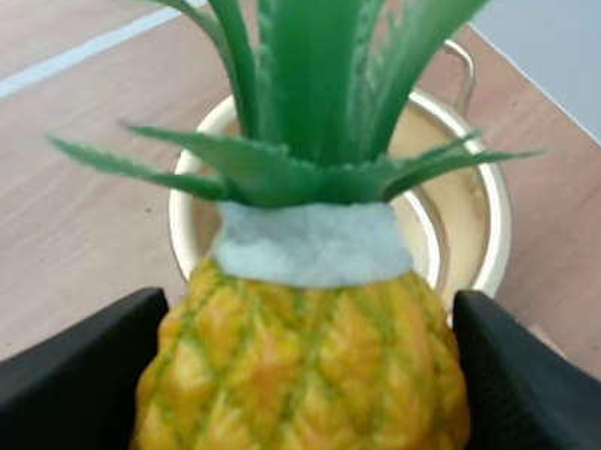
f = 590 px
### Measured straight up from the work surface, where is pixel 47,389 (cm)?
22.9 centimeters

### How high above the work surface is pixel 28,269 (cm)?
0.0 centimeters

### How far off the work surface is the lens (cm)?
32.2 centimeters

